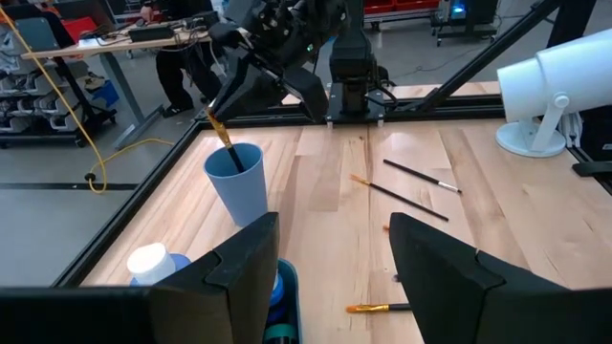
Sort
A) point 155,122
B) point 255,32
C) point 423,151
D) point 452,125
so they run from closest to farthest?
point 255,32 < point 423,151 < point 452,125 < point 155,122

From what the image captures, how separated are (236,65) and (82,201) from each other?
2201 mm

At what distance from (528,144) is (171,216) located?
610 mm

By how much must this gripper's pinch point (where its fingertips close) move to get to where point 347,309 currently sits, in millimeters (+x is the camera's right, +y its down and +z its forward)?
(33, 131, 235)

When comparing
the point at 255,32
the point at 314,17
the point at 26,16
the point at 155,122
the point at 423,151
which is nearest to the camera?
the point at 255,32

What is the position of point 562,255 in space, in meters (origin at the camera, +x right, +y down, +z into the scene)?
(0.303, 0.097, 0.365)

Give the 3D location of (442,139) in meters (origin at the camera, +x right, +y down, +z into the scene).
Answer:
(0.254, -0.068, 0.587)

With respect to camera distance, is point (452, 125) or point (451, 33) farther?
point (451, 33)

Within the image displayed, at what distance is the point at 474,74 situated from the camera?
0.569 metres

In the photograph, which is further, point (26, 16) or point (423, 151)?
point (26, 16)

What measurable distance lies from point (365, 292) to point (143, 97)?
11.324 feet

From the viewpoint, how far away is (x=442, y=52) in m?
3.312

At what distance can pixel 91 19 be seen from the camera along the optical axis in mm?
2221

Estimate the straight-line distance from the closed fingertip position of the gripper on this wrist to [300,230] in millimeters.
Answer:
344

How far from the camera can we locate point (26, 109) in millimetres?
2483

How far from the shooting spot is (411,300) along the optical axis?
3.52 inches

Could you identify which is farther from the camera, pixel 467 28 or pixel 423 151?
pixel 467 28

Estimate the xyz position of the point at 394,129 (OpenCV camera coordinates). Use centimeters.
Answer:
(17.6, -9.3, 63.2)

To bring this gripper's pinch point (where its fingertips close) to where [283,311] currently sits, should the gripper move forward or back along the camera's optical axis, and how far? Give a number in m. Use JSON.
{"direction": "forward", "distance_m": 0.193}

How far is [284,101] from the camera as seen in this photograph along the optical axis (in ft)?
2.545

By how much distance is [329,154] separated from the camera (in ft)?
1.942

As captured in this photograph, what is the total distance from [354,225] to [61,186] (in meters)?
2.538

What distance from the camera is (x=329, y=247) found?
1.370 feet

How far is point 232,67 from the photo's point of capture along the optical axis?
14.05 inches

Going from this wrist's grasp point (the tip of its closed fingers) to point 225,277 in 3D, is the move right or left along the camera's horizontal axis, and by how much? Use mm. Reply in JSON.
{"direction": "left", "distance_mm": 27}

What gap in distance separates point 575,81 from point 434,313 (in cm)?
52.2

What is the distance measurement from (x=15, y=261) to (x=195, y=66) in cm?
157.3
